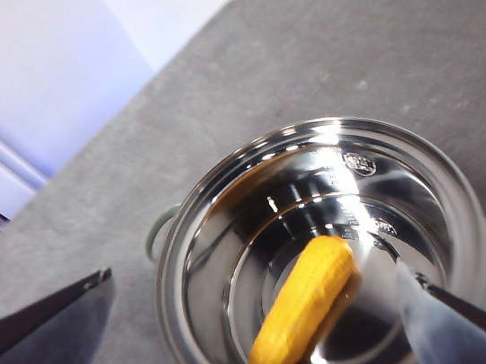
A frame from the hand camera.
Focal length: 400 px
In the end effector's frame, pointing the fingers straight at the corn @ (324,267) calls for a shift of 0.053 meters right and 0.095 meters down.
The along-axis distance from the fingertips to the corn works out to 0.168 meters.
